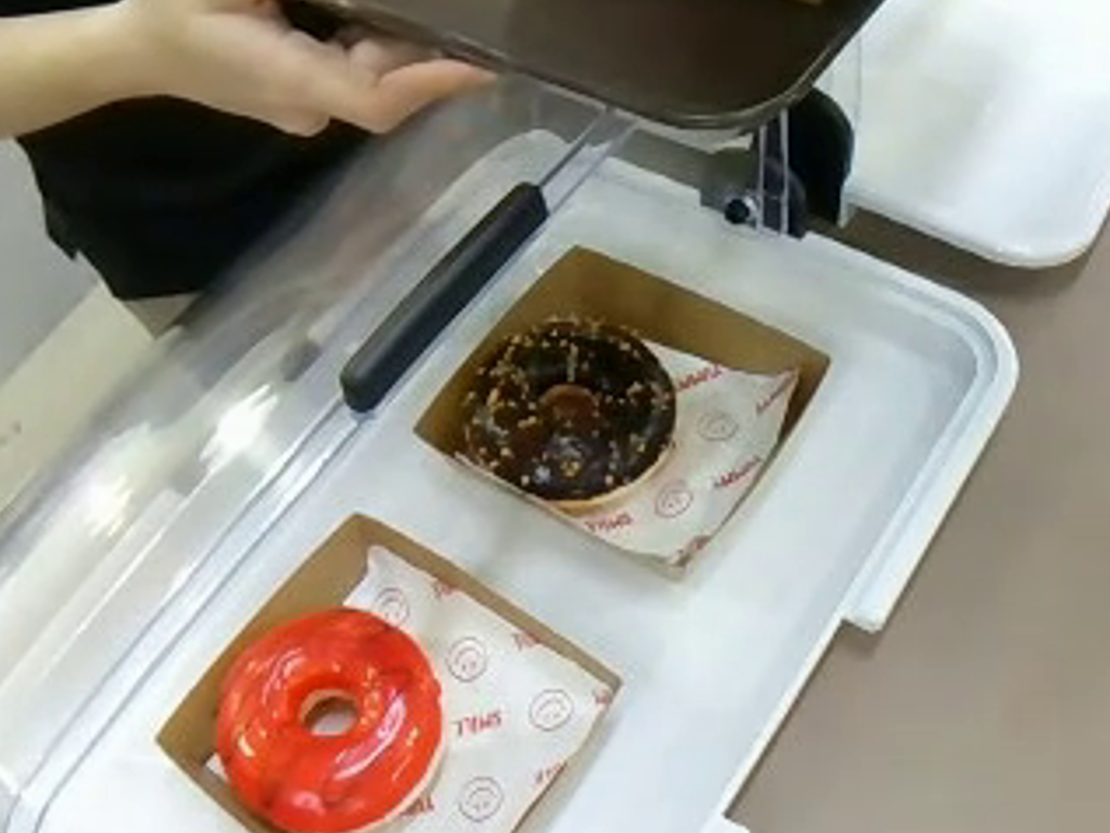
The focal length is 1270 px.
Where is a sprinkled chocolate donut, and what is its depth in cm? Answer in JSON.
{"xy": [569, 414], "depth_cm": 57.7}
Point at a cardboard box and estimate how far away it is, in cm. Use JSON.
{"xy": [327, 575], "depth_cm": 51.6}
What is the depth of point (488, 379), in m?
0.579
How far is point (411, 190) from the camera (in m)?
0.642
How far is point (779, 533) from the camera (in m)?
0.567
